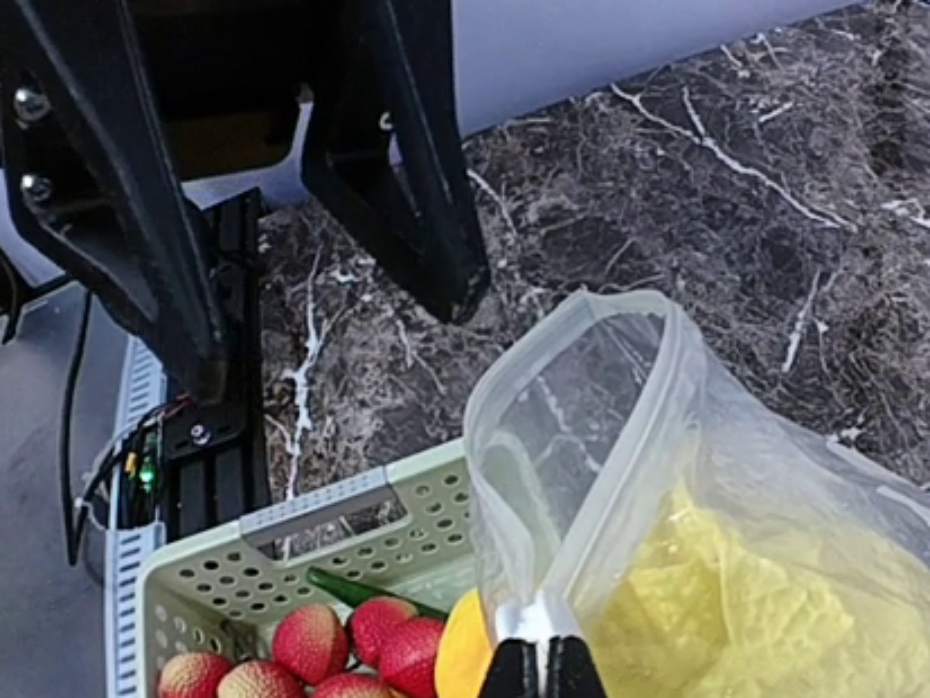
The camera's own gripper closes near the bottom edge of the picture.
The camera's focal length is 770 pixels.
Relative to the jaws, the side-to-side position of the bag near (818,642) is 4.5 centimeters to the right.
The photo places the bag at a depth of 11.1 centimeters.
